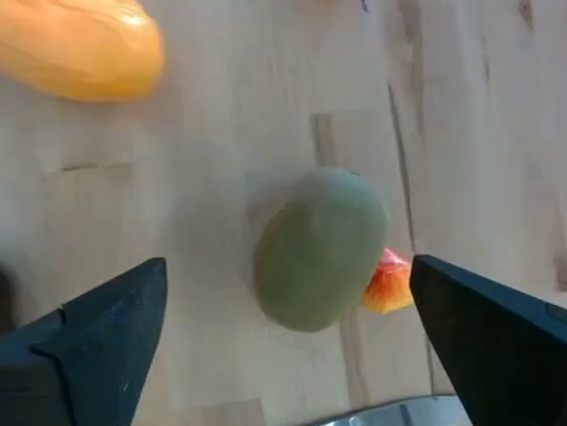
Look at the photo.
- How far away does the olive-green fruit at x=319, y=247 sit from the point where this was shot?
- 6 in
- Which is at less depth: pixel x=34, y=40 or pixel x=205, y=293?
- pixel x=34, y=40
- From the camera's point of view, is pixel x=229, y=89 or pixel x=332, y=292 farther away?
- pixel x=229, y=89
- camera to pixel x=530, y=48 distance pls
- 9 in
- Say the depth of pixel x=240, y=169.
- 8 in
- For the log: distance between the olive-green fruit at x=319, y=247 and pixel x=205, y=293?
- 3 in
